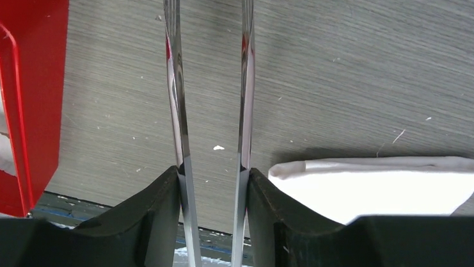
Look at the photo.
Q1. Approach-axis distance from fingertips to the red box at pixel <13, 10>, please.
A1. 52 mm.

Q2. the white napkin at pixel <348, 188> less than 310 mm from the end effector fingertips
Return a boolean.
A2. True

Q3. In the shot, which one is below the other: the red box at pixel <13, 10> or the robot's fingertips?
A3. The robot's fingertips.

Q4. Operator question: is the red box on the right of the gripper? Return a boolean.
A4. False

